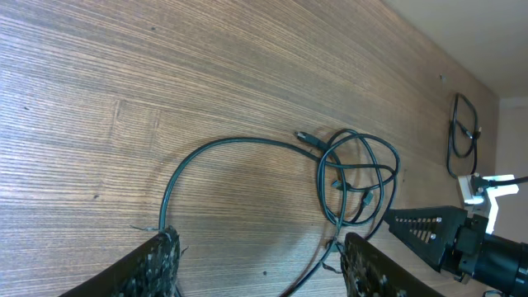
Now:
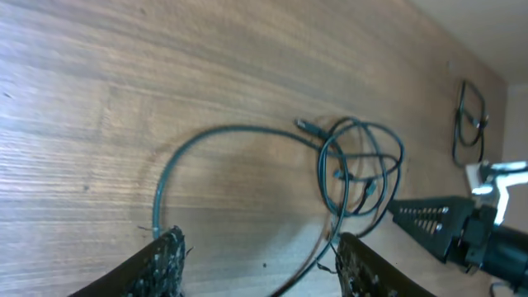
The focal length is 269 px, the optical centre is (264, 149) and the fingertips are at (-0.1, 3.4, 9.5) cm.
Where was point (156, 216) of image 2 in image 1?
[162, 224]
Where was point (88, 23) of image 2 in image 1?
[102, 40]
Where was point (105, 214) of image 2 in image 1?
[113, 222]
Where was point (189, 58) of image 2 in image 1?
[195, 72]
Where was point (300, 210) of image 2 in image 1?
[300, 219]
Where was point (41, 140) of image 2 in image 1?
[55, 150]
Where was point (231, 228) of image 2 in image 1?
[233, 236]
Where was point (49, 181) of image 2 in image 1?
[61, 190]
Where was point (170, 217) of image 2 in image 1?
[175, 225]
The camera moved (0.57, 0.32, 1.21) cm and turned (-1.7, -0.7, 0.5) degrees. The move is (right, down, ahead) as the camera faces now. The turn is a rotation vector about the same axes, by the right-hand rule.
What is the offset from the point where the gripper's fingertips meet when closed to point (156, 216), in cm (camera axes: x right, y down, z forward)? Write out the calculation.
Match in image 1: (162, 224)
Lens distortion: small
Without the rotation = (162, 224) rotated by (1.7, 0.7, -0.5) degrees = (167, 216)
Shift in x = 167 - 156 = 11 px
Pixels from centre = 167 - 264 = -97 px
Depth = (focal length · move right - pixels from centre · move ahead) / shift = (269 · 0.57 - (-97) · 1.21) / 11 = (153.33 - (-117.37)) / 11 = 270.7 / 11 = 24.6 cm
Right of the camera = (x - centre x) · depth / focal length = (156 - 264) · 24.6 / 269 = -9.9 cm
Down from the camera = (y - centre y) · depth / focal length = (216 - 149) · 24.6 / 269 = 6.1 cm
Offset = (right, down, depth) - fingertips = (-9.9, 6.1, 24.6) - (-0.1, 3.4, 9.5) = (-9.8, 2.7, 15.1) cm
Would the fingertips close on that exact spot? no
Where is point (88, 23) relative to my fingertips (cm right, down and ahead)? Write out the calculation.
Match in image 1: (102, 40)
Lens distortion: small
Without the rotation = (102, 40) rotated by (1.7, 0.7, -0.5) degrees = (103, 33)
Shift in x = 103 - 88 = 15 px
Pixels from centre = 103 - 264 = -161 px
Depth = (focal length · move right - pixels from centre · move ahead) / shift = (269 · 0.57 - (-161) · 1.21) / 15 = (153.33 - (-194.81)) / 15 = 348.14 / 15 = 23.2 cm
Right of the camera ≈ -15.4 cm
Down from the camera ≈ -11.0 cm
Offset = (right, down, depth) - fingertips = (-15.4, -11.0, 23.2) - (-0.1, 3.4, 9.5) = (-15.3, -14.4, 13.7) cm
Would the fingertips close on that exact spot? no
